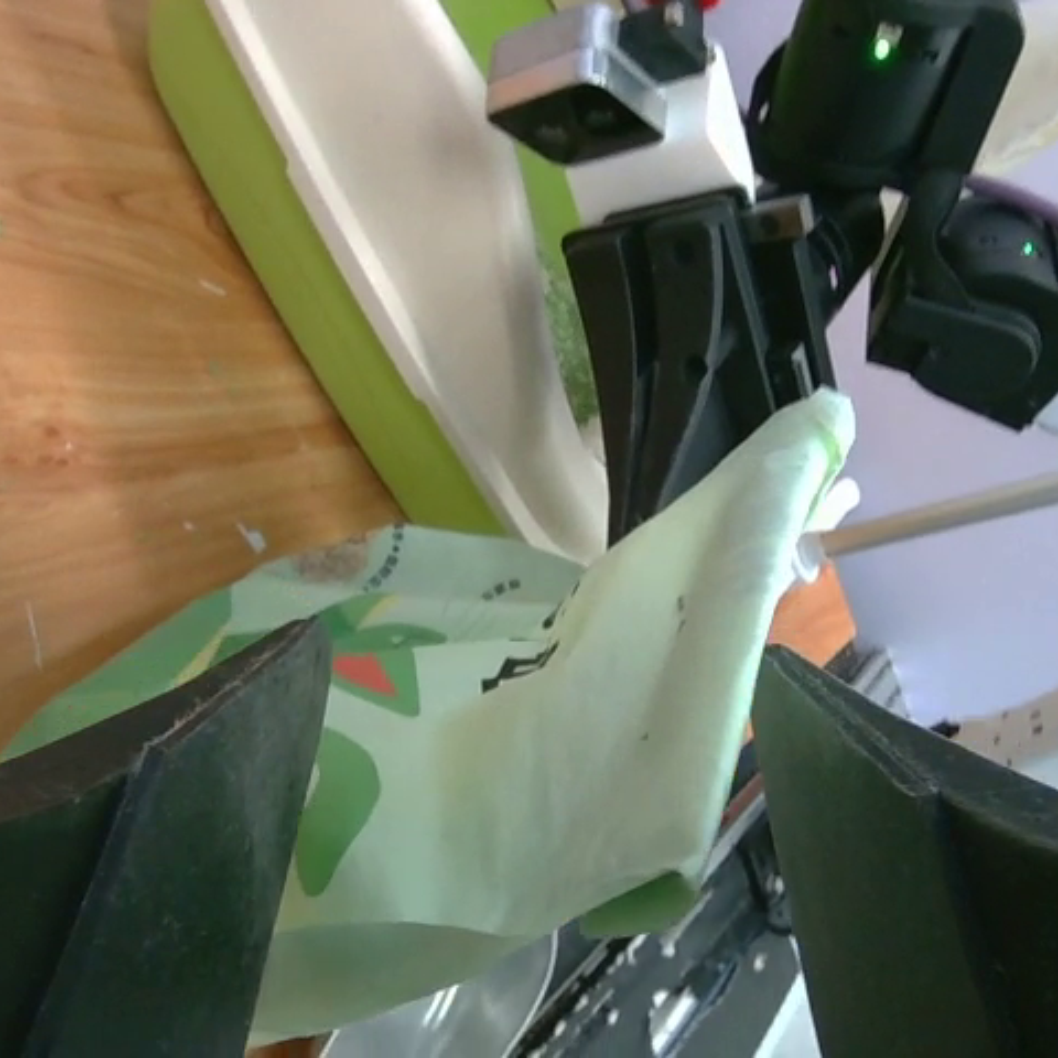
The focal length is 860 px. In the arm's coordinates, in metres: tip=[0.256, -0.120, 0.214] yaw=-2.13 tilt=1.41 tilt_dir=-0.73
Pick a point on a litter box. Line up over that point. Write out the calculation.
Litter box: at (397, 230)
Where the gripper would land: (64, 778)
Offset right in the image: about 0.032 m
Offset up in the image: about 0.198 m
Image right, in the arm's axes = (cos(yaw), sin(yaw)) = (cos(-2.13), sin(-2.13)) = (-0.531, -0.848)
Image up, in the arm's axes = (-sin(yaw), cos(yaw)) = (0.848, -0.531)
Move = offset right * image right + offset up * image up = 0.032 * (-0.531, -0.848) + 0.198 * (0.848, -0.531) = (0.151, -0.132) m
Target = tip + move = (0.256, -0.120) + (0.151, -0.132) = (0.407, -0.252) m
Distance to move = sqrt(0.151^2 + (-0.132)^2) = 0.201 m
Lined up already (within 0.02 m)? 0.201 >= 0.02, so no
